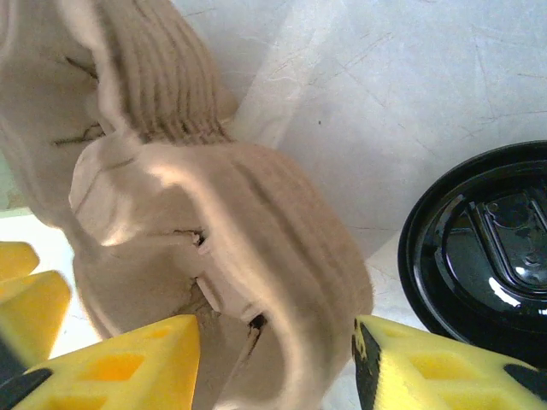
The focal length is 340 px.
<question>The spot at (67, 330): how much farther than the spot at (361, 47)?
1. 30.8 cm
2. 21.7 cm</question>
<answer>2</answer>
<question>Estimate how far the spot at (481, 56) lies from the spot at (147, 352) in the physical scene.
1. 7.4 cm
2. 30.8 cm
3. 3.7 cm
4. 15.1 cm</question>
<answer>4</answer>
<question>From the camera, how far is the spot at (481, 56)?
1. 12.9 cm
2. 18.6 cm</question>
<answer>1</answer>
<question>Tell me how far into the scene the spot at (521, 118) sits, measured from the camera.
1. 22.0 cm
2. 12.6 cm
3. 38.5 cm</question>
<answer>2</answer>
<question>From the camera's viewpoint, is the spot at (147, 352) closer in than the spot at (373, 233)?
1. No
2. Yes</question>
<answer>2</answer>
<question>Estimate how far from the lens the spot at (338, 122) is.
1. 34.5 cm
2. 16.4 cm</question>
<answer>2</answer>
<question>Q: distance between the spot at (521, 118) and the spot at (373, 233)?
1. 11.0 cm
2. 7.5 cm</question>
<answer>2</answer>
